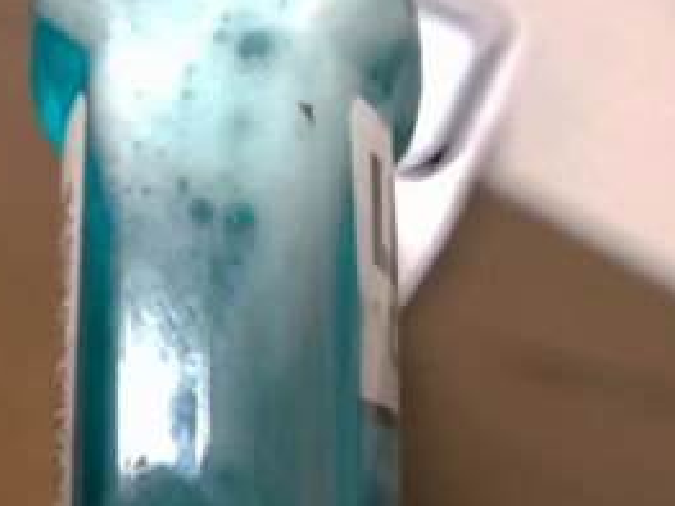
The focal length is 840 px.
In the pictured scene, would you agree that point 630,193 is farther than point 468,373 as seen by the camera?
Yes

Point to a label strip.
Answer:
(375,263)

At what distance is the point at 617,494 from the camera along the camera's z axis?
0.33 m

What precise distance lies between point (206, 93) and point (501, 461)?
0.27 meters

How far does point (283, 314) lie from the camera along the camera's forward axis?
74 mm

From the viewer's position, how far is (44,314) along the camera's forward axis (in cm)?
28.9

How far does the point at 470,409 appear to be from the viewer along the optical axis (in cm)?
33.0

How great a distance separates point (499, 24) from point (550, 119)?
49 millimetres

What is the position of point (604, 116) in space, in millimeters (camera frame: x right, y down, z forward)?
(109, -56, 375)

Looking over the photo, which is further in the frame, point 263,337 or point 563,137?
point 563,137

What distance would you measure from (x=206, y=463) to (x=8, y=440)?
8.18 inches

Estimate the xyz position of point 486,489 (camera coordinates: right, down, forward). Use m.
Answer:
(0.052, 0.085, 0.306)

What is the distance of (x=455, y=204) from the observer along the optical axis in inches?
11.75

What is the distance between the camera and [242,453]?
0.07 meters

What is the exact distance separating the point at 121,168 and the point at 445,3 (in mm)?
311

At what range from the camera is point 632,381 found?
0.37 m

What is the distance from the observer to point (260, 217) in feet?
0.25

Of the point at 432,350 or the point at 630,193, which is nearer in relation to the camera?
the point at 432,350
